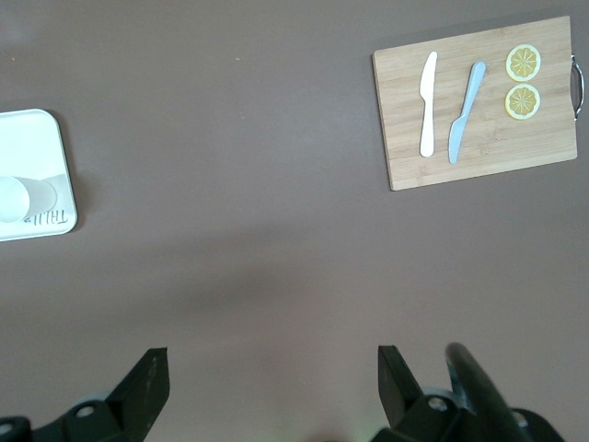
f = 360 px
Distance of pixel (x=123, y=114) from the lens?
About 62.0 centimetres
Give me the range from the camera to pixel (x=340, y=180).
About 63.9 centimetres
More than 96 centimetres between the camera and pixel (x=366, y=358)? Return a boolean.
False
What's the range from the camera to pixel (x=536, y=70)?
About 60.4 centimetres
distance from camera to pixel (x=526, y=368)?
About 69.1 centimetres
